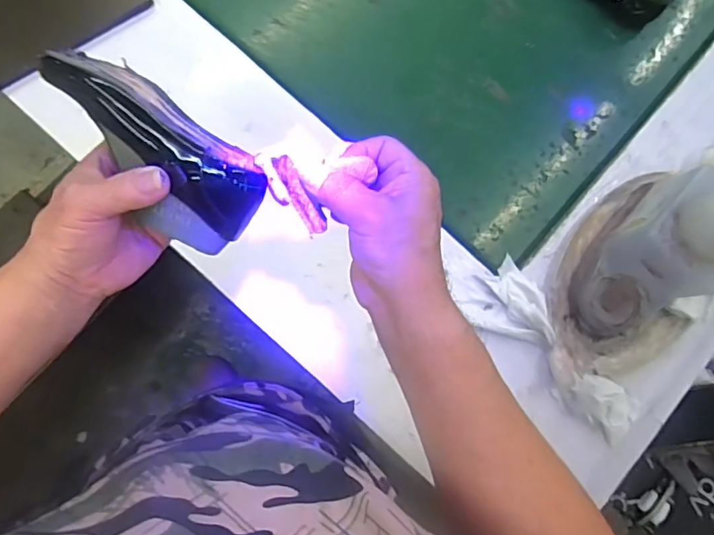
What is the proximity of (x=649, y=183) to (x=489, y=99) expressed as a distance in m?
0.24

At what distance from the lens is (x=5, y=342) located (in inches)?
13.53

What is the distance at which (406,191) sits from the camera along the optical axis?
0.34 m

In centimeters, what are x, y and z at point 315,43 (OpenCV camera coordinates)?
(-5.9, -32.0, 74.7)

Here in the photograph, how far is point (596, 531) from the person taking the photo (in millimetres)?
346

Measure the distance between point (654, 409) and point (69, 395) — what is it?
50.18 inches

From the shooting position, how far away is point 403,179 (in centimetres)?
34.9

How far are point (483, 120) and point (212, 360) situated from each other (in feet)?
3.04

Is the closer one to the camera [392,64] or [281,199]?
[281,199]

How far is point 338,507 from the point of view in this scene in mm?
305

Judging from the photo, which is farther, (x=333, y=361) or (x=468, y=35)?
(x=468, y=35)

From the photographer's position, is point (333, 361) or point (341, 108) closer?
point (333, 361)

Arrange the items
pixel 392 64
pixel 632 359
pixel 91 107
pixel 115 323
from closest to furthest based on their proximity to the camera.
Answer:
1. pixel 91 107
2. pixel 632 359
3. pixel 392 64
4. pixel 115 323

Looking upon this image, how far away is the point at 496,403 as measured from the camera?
0.34 m

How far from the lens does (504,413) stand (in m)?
0.34

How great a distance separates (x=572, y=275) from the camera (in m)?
0.67

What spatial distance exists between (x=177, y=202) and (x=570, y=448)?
0.55m

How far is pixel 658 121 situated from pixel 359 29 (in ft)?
1.42

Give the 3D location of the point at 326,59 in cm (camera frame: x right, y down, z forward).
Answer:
(-4.3, -29.7, 74.4)

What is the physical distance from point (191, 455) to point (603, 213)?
0.58m

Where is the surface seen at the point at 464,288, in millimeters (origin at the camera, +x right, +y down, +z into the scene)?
(135, 26, 669)

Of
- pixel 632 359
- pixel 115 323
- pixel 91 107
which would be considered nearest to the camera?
pixel 91 107

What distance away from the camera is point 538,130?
0.77m
